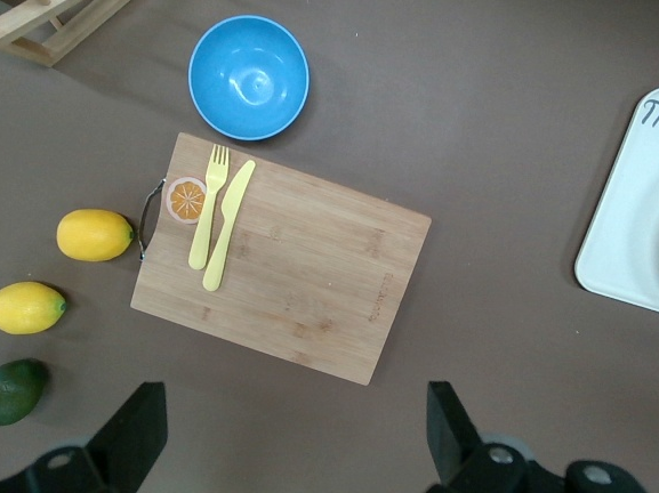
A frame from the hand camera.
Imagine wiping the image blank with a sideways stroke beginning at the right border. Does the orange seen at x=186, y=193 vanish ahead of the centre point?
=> no
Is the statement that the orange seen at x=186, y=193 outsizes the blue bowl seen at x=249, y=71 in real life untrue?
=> yes
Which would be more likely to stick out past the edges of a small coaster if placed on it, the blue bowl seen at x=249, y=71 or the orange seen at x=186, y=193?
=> the blue bowl
